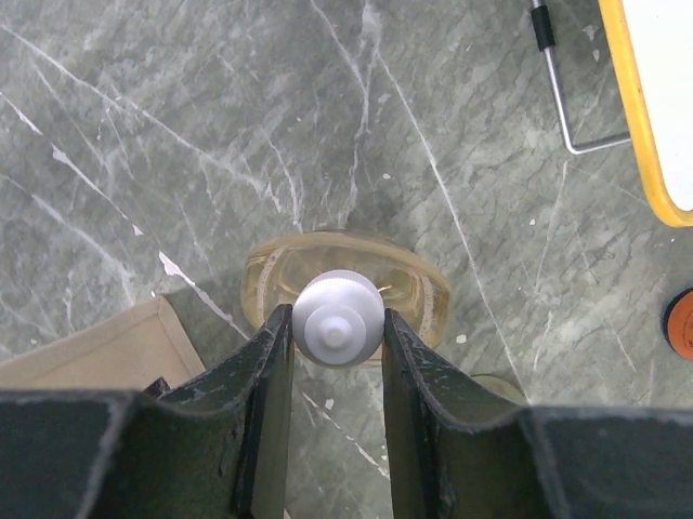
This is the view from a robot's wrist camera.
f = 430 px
- What gripper opening do I need for the white cap located at (340, 308) (millimetres)?
- 28 mm.
- Give me the range from the camera to the white cap located at (340, 308). In millimetres, please.
- 123 mm.
